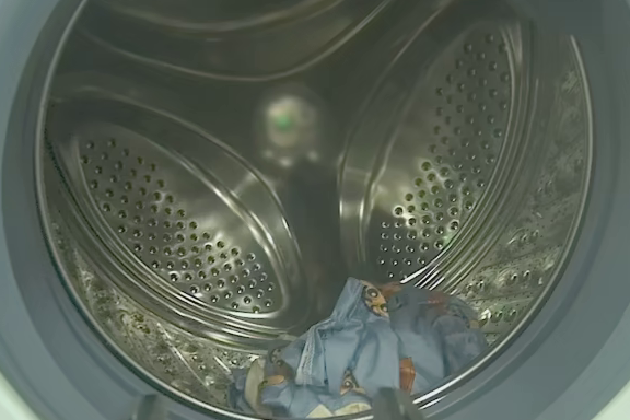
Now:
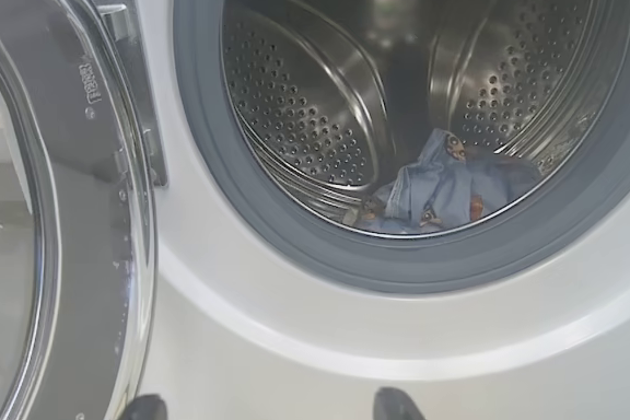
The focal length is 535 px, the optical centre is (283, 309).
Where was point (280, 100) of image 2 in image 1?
[167, 224]
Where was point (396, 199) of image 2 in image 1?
[308, 368]
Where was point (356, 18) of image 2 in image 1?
[247, 136]
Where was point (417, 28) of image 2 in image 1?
[320, 146]
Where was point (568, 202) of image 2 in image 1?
[534, 415]
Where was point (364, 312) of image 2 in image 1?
out of view
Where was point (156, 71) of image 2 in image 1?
out of view
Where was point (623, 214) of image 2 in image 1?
out of view
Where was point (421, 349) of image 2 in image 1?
out of view
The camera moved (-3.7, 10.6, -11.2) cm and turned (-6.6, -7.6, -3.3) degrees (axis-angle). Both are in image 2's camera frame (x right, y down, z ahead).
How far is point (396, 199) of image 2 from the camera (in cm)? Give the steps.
Same point in image 1: (308, 368)
Lens distortion: small
With the camera's turn undone = (308, 368) rotated by (6.6, 7.6, 3.3) degrees = (378, 310)
Shift in y = 310 - 199 = 111 px
Pixels from centre = 310 - 309 = 1 px
Depth = (focal length * move down - pixels from centre * move ahead) / shift = (535 * 10.6 - 1 * (-11.2)) / 111 = (5671 - (-11.2)) / 111 = 5682.2 / 111 = 51.2 cm
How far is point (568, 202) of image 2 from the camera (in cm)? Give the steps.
Same point in image 1: (534, 415)
Lens distortion: small
With the camera's turn undone = (534, 415) rotated by (6.6, 7.6, 3.3) degrees = (616, 375)
Shift in y = 375 - 202 = 173 px
Pixels from centre = 375 - 309 = 66 px
Depth = (focal length * move down - pixels from centre * move ahead) / shift = (535 * 10.6 - 66 * (-11.2)) / 173 = (5671 - (-739.2)) / 173 = 6410.2 / 173 = 37.1 cm
